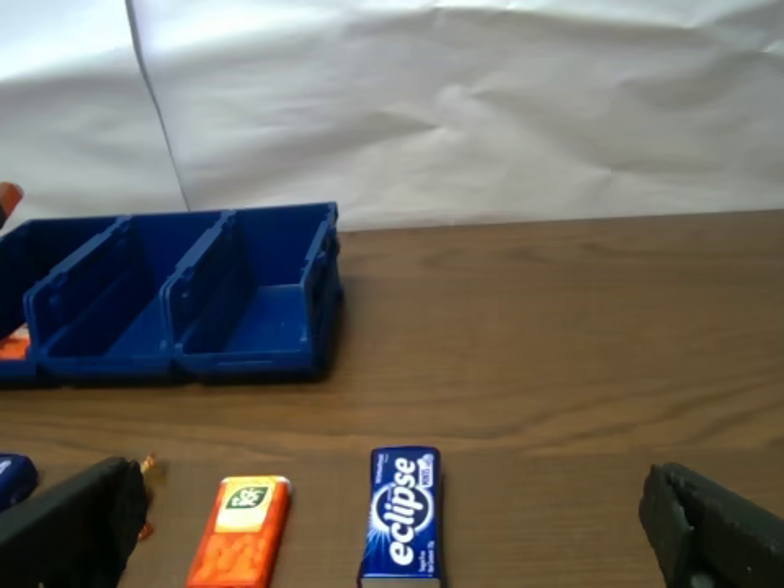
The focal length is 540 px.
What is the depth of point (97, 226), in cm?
49.3
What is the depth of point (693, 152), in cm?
56.0
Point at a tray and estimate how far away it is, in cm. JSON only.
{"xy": [257, 334], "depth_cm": 44.6}
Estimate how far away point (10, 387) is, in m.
0.415
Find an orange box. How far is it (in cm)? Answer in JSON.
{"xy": [247, 531], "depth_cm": 26.8}
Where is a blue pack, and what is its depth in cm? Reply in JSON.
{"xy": [402, 515], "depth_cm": 25.3}
